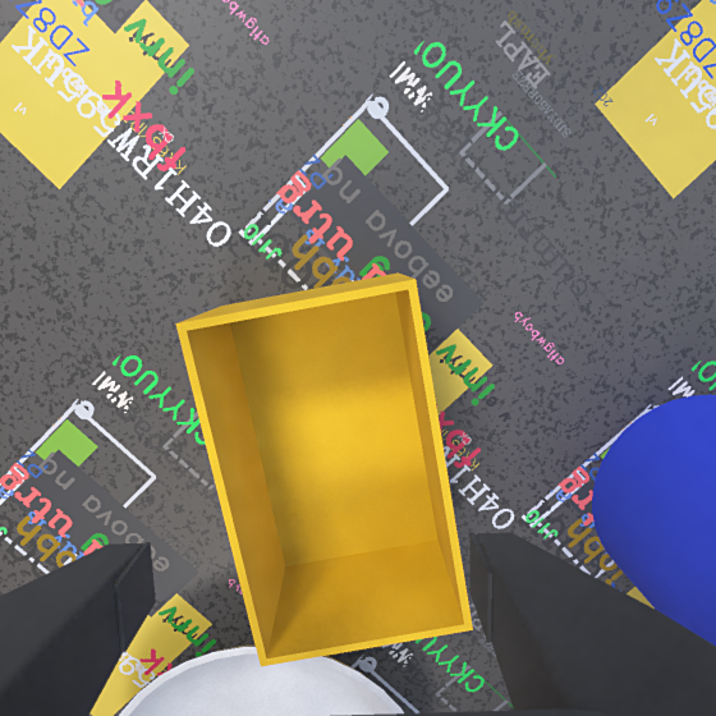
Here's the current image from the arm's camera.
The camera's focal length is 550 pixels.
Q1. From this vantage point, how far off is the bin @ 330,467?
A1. About 21.7 cm

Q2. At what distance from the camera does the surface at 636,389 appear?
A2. About 21.6 cm

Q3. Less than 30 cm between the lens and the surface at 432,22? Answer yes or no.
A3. Yes

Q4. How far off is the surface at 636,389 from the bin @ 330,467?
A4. About 12.4 cm

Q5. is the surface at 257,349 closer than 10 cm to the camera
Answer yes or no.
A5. No

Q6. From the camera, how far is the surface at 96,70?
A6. About 19.2 cm

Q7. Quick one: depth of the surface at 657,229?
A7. About 20.5 cm

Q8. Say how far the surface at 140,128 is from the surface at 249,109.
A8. About 4.0 cm

